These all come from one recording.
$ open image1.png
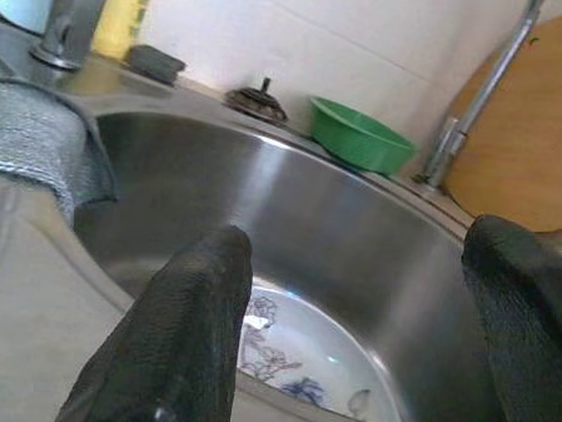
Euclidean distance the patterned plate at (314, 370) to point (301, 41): 37.2 centimetres.
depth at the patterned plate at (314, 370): 43.6 centimetres.
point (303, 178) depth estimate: 53.9 centimetres.
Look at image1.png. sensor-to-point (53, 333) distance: 16.3 centimetres.
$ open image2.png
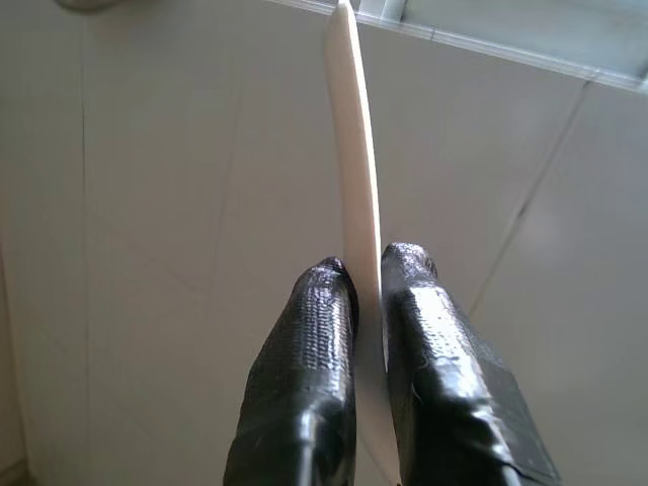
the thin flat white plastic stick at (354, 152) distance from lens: 9.1 centimetres.
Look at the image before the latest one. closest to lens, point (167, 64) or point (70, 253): Point (70, 253).
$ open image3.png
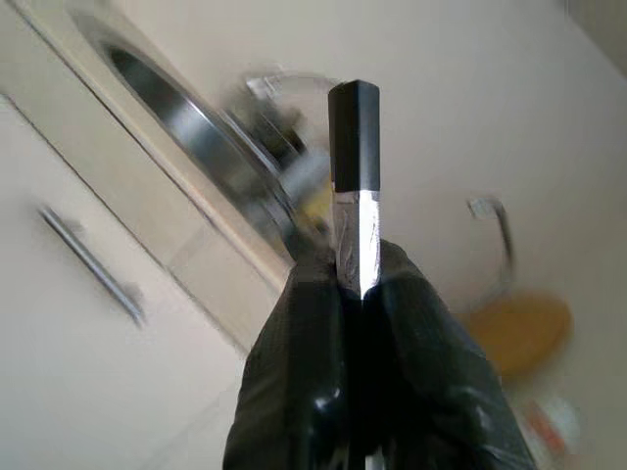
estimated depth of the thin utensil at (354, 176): 7.7 centimetres.
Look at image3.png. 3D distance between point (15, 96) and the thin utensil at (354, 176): 47.6 centimetres.
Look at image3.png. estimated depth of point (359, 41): 91.9 centimetres.
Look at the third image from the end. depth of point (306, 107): 63.2 centimetres.
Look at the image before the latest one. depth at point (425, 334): 6.3 centimetres.
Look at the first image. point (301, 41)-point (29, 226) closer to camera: Point (29, 226).
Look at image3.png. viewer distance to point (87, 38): 50.6 centimetres.
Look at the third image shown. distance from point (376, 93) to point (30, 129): 46.0 centimetres.
